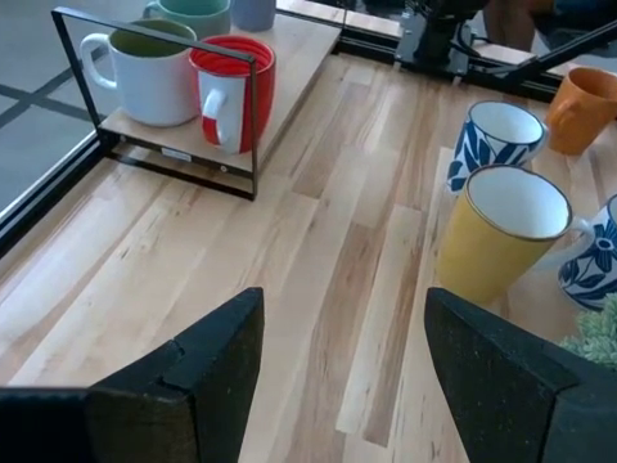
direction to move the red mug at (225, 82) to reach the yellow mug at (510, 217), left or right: right
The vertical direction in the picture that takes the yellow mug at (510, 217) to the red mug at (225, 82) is up.
